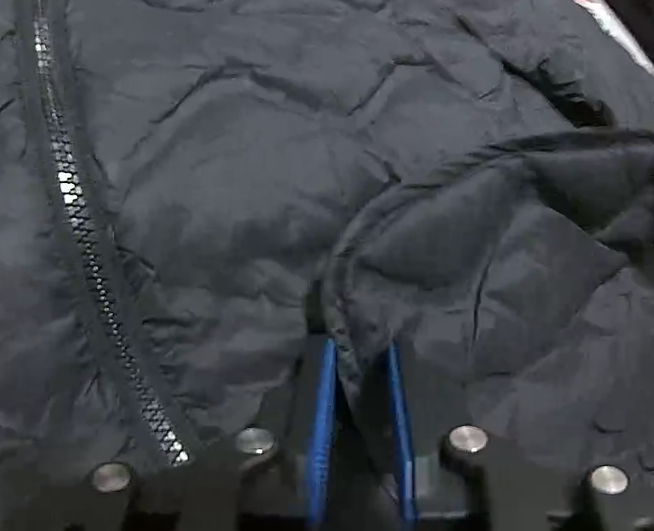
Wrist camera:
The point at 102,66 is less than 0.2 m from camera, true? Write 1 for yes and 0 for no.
1
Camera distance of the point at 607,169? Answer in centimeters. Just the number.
16.7
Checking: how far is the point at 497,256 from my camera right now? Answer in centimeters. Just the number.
16.2
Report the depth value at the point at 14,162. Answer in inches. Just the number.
4.0
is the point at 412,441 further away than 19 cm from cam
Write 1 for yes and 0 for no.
0
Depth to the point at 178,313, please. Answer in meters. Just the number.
0.116
